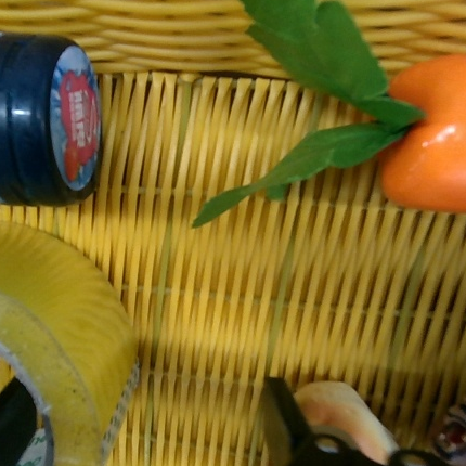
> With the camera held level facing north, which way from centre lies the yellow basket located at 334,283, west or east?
east
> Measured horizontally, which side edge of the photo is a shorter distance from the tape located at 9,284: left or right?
left
